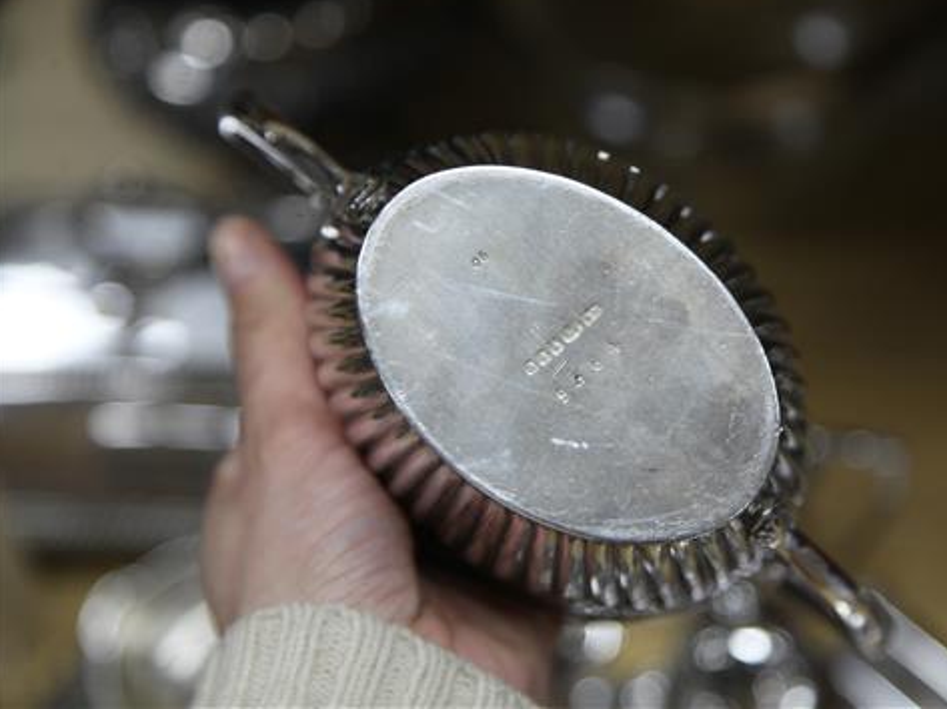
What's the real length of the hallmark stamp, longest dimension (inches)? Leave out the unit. 0.8
